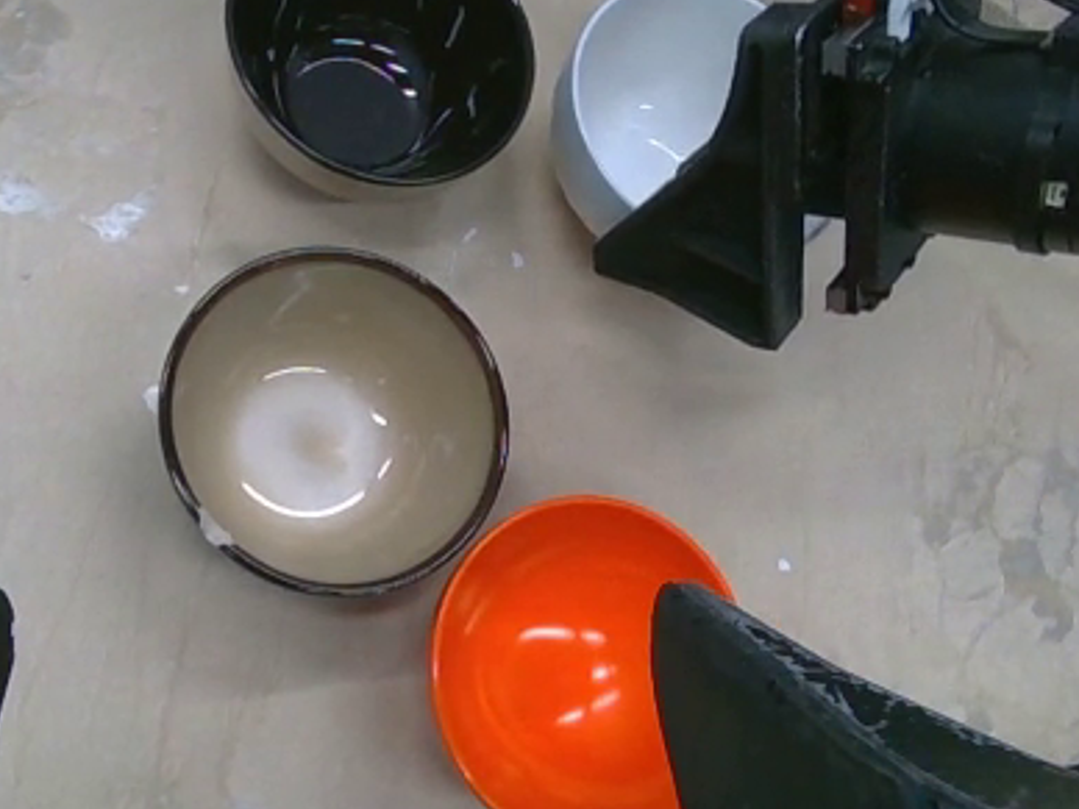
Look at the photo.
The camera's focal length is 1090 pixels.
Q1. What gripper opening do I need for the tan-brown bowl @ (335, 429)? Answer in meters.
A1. 0.111 m

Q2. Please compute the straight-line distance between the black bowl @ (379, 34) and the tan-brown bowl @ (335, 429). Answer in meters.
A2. 0.159 m

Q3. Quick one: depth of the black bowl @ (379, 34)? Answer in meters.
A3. 0.423 m

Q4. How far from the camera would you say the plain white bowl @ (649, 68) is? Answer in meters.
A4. 0.433 m

